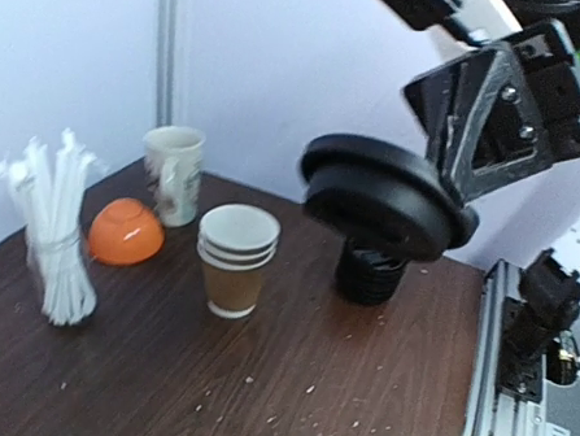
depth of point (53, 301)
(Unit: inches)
17.8 inches
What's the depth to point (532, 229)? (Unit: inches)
27.2 inches
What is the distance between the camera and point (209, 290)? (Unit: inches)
20.4 inches
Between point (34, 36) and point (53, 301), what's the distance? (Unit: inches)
15.9 inches
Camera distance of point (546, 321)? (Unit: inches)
18.7 inches
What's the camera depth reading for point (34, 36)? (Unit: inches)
21.5 inches
